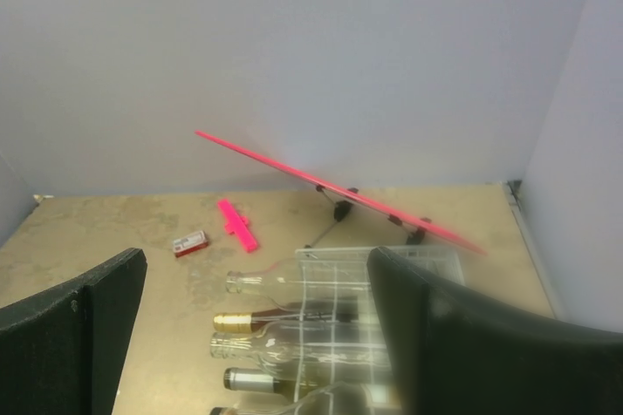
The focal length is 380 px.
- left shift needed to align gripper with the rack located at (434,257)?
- nope
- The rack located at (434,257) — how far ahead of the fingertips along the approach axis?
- The rack located at (434,257) is 7.0 inches ahead.
